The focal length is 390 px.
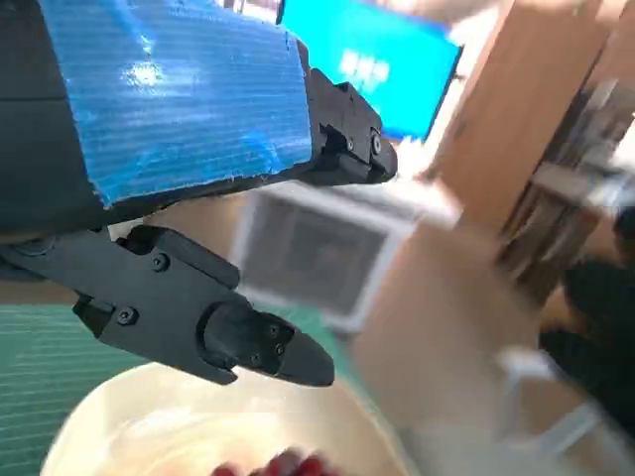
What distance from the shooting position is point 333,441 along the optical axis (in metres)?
0.318

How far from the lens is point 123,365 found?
359mm

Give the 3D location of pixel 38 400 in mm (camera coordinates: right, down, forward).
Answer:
(-219, 126, 304)

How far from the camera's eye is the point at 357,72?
3.793 ft

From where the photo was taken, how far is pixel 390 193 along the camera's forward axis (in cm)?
114.0

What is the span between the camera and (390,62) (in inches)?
45.17

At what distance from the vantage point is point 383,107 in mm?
1200

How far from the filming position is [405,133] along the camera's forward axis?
1.234 metres

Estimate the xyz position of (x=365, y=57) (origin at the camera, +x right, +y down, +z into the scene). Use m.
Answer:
(0.145, -0.540, 1.139)

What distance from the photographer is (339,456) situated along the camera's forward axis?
0.312 metres

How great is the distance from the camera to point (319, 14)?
1.084 meters

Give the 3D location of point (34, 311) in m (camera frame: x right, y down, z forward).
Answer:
(-0.281, 0.071, 0.384)
